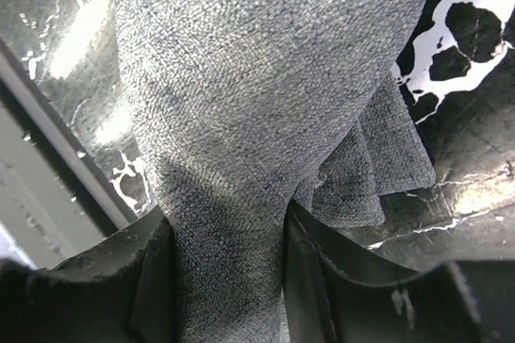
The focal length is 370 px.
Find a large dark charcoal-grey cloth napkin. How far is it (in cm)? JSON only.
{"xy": [263, 28], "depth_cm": 7.9}
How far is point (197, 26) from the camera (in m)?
0.082
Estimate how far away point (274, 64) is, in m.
0.083
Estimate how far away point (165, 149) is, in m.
0.097
